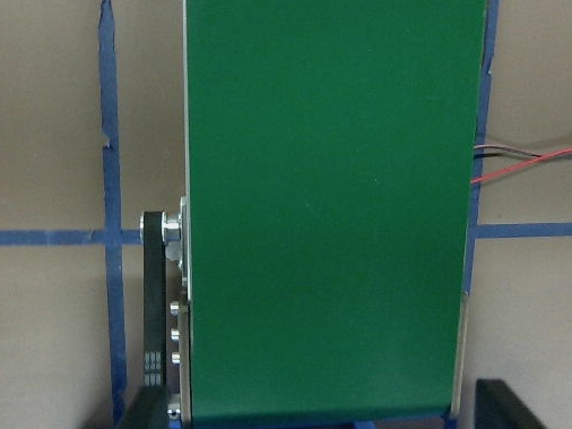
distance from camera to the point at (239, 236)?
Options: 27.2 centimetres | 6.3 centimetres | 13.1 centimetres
27.2 centimetres
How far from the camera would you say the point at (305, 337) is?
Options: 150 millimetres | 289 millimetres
289 millimetres
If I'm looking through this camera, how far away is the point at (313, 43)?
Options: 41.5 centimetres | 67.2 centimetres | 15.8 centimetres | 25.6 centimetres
25.6 centimetres
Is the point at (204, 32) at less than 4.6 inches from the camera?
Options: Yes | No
No
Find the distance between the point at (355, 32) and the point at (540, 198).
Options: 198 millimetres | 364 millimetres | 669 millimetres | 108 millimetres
198 millimetres
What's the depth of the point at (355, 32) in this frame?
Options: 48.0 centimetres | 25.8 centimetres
25.8 centimetres
